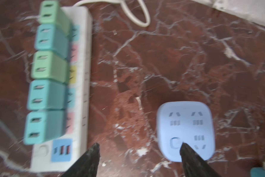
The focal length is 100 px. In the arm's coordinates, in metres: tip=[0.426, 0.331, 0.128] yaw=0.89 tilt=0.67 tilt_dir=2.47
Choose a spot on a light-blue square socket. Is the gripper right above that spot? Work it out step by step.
Light-blue square socket: pixel (185, 131)
Spot straight below the gripper: (138, 128)
Error right in the picture ≈ 0.086 m
Error up in the picture ≈ -0.003 m
Picture right, in the arm's axes = (cos(yaw), sin(yaw)) = (cos(0.89), sin(0.89)) = (0.629, 0.777)
Picture up, in the arm's axes = (-sin(yaw), cos(yaw)) = (-0.777, 0.629)
Move = error right * picture right + error up * picture up = 0.086 * (0.629, 0.777) + (-0.003) * (-0.777, 0.629) = (0.056, 0.065) m
New position = tip + move = (0.426, 0.331) + (0.056, 0.065) = (0.482, 0.396) m
Distance to move = sqrt(0.056^2 + 0.065^2) = 0.086 m
Lined up (within 0.02 m)? 0.086 >= 0.02, so no
